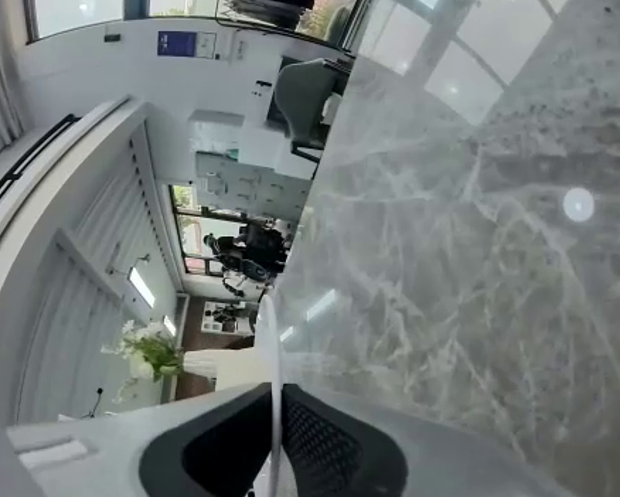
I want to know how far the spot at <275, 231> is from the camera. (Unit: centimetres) That's 371.9 cm.
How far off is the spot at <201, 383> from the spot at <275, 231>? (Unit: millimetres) They're about 4138 mm apart.
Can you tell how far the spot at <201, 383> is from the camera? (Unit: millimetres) The depth is 4172 mm.
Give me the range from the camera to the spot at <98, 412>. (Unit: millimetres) I'd estimate 1508 mm.
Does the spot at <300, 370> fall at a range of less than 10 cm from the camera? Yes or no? No.
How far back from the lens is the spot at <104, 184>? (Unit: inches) 76.2 in, roughly.
